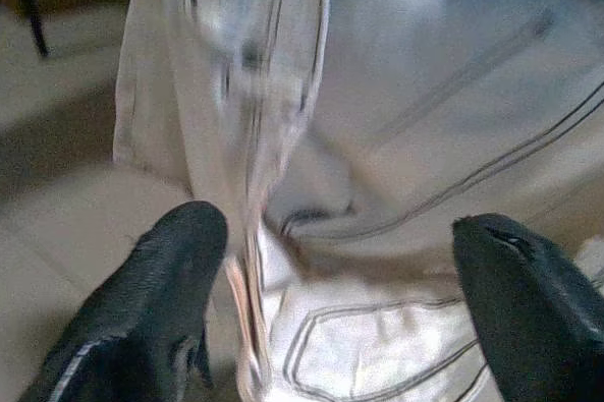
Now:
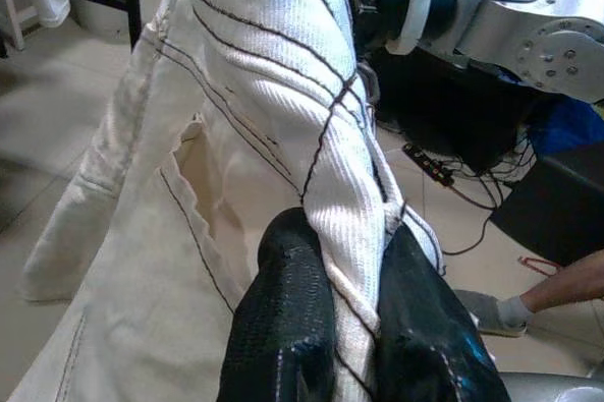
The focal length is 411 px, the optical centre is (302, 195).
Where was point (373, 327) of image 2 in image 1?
moved
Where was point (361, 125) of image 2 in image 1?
moved
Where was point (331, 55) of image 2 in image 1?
moved
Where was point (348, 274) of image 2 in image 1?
moved
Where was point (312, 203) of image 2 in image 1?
moved
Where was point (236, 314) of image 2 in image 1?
on the gripper
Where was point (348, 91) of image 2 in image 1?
moved
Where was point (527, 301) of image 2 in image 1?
out of view
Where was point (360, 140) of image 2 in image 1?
moved
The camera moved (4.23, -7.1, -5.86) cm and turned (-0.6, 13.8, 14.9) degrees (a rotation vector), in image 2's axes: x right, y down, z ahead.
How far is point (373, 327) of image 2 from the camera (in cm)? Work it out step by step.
Match in image 1: it moved, so can't triangulate
Depth by eye ≈ 6.3 cm
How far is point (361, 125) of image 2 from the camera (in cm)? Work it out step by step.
Match in image 1: it moved, so can't triangulate
Depth by eye ≈ 7.4 cm
